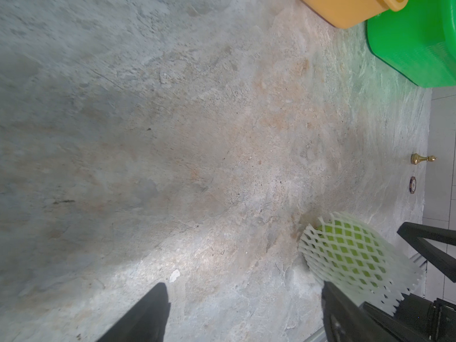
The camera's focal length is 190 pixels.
[request] Give me the range from the camera to the sleeved apple at (x=350, y=251). Answer in m. Round it.
[reply] 0.20 m
[request] Should the TCP slide left or right to align with the sleeved apple at (x=350, y=251)?
[reply] Right
